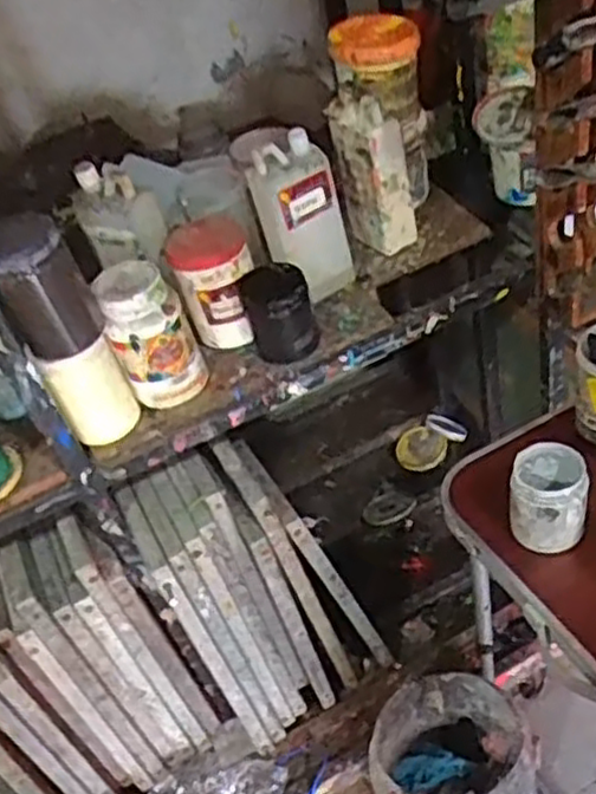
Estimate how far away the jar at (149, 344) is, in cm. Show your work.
Edges: (119, 262), (179, 405)
Actual size ≈ 19.4 cm
Size in pixels = √((179 − 119)² + (405 − 262)²) = 155 px
Focal length ≈ 850 px
Depth = focal length × actual size / size in pixels = 850 × 19.4 / 155 = 106.4 cm
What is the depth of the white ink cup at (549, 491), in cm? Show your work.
Edges: (549, 441), (549, 555)
Actual size ≈ 12.8 cm
Size in pixels = 555 − 441 = 114 px
Depth = focal length × actual size / size in pixels = 850 × 12.8 / 114 = 95.4 cm
